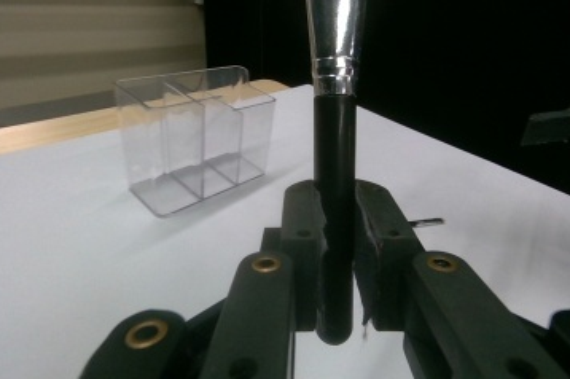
**Question:** What's the spatial distance between the handle seen at (335, 196) and the organizer seen at (195, 132)?
**Answer:** 22 centimeters

**Question:** Tell me the width of the organizer in the real world.
**Answer:** 13 centimeters

**Question:** i need the depth for the handle
**Answer:** 9 centimeters

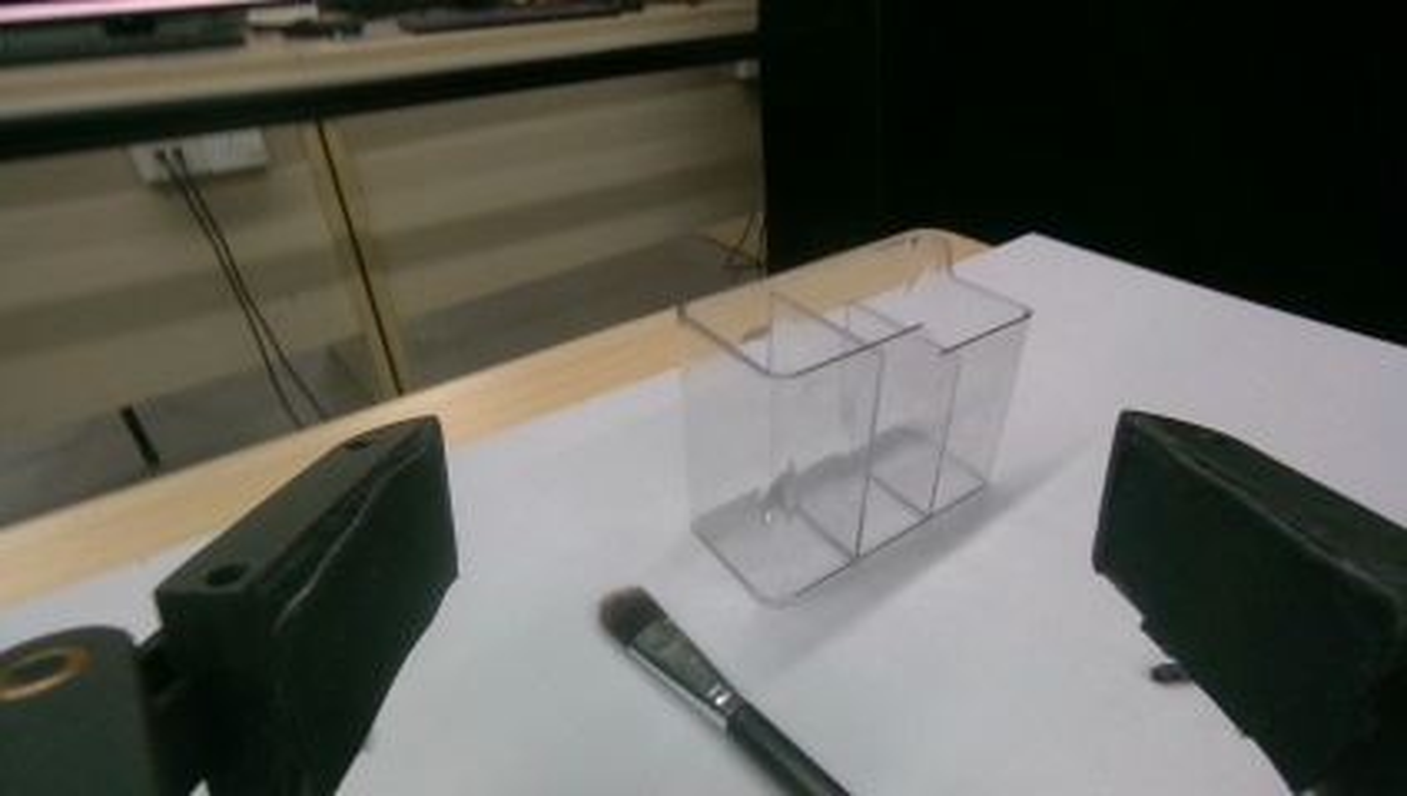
**Question:** What's the spatial distance between the brush seen at (705, 684) and the organizer seen at (854, 426)?
**Answer:** 10 centimeters

**Question:** i need the depth for the brush
**Answer:** 23 centimeters

